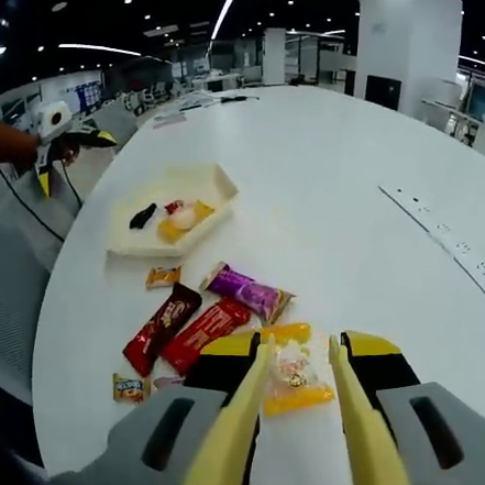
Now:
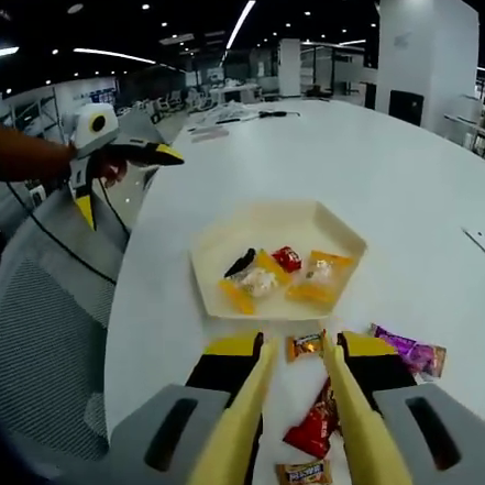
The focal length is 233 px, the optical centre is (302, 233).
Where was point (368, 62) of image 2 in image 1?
[348, 49]
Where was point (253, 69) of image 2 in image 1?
[238, 59]
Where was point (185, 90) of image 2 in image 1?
[170, 81]
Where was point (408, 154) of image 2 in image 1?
[351, 126]
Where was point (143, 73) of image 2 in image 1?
[128, 65]
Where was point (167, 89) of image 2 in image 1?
[152, 81]
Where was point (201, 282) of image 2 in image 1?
[109, 227]
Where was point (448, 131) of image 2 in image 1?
[426, 115]
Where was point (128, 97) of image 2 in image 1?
[113, 90]
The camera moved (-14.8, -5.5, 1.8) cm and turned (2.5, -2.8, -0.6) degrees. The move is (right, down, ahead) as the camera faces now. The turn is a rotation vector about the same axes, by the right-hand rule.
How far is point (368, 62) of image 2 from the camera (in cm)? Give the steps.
Same point in image 1: (348, 49)
Lens distortion: too large to triangulate
Depth ≈ 277.0 cm
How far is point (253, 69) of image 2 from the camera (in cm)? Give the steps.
Same point in image 1: (238, 59)
Lens distortion: too large to triangulate
Depth ≈ 527.0 cm
